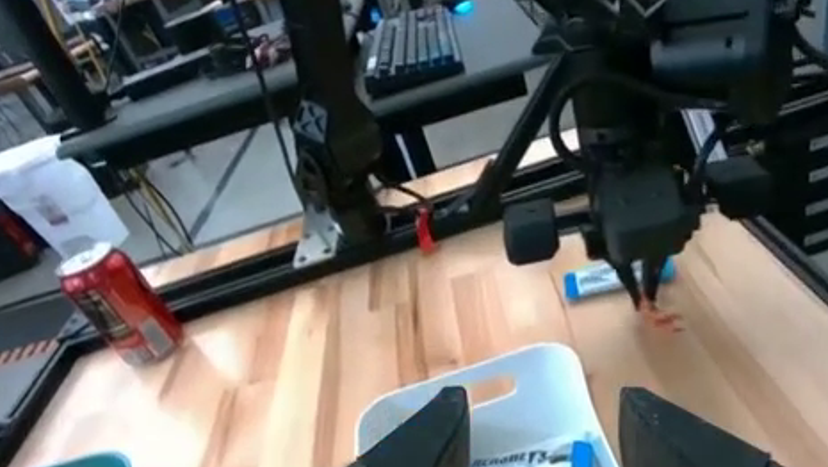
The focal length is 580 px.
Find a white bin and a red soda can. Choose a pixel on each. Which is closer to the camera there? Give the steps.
White bin: at (545, 410), depth: about 37.2 cm
Red soda can: at (105, 287), depth: about 55.2 cm
Comparison: 37.2 < 55.2
Answer: white bin
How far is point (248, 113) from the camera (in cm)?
91.3
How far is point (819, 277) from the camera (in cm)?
44.5
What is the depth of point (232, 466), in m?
0.459
